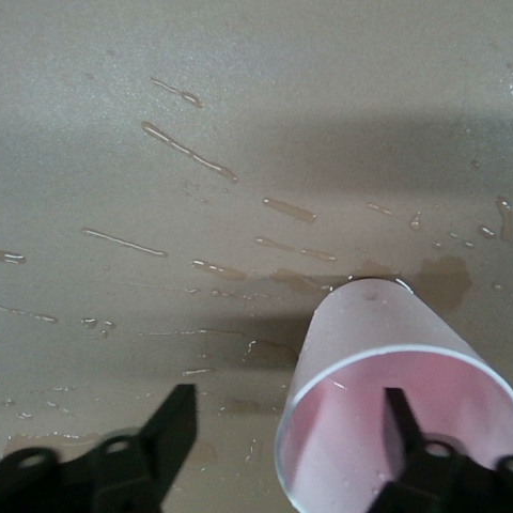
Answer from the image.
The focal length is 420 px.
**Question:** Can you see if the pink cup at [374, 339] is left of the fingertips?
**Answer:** no

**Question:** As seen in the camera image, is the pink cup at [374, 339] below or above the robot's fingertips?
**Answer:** above

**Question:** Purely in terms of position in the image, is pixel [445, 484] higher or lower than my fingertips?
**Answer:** lower

